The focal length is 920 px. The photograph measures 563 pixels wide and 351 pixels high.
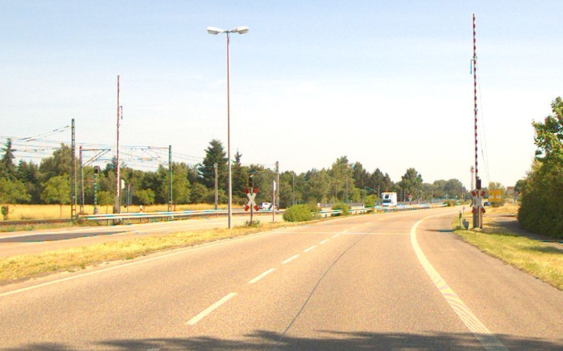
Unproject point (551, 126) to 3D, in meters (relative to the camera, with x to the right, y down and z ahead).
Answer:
(14.66, -2.54, 49.09)

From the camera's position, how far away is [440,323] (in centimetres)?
1157

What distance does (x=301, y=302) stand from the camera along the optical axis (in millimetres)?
14171

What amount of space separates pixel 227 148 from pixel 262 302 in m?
34.4

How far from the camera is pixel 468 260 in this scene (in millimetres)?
24627

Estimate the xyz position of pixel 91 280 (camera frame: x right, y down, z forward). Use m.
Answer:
(-3.60, 1.91, 17.92)

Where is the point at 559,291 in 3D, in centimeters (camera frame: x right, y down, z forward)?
(486, 194, 1577)

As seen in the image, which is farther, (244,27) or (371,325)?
(244,27)

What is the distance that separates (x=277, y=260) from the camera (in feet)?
78.3

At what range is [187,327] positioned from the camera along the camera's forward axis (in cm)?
1120

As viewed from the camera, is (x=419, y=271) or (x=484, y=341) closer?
(x=484, y=341)

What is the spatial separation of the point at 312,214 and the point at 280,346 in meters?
65.3

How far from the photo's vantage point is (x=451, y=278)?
1850cm

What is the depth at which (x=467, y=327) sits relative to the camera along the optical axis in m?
11.3

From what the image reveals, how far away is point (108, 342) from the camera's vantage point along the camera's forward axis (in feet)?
33.0

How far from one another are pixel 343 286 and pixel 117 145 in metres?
50.1

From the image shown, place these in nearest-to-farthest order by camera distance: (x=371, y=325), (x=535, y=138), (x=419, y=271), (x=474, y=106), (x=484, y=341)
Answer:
(x=484, y=341), (x=371, y=325), (x=419, y=271), (x=535, y=138), (x=474, y=106)

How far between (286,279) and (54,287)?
14.4ft

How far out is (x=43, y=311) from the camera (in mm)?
12845

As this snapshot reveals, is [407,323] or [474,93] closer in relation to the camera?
[407,323]

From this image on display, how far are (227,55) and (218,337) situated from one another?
128 ft

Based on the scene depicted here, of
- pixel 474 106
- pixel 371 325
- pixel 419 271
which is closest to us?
pixel 371 325

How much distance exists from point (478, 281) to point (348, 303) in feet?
16.2
